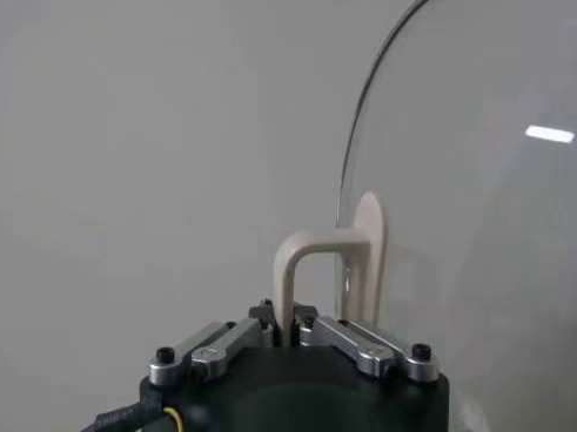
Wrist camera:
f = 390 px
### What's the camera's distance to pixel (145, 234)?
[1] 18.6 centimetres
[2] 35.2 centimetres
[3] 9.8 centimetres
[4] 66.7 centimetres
4

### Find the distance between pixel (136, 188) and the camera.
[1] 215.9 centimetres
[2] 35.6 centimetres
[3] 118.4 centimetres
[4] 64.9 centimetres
4

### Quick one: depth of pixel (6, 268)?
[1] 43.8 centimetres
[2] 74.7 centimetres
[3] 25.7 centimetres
2

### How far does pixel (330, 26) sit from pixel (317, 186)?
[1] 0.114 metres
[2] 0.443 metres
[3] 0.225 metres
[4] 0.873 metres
3

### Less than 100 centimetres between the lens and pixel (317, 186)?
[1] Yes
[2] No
1

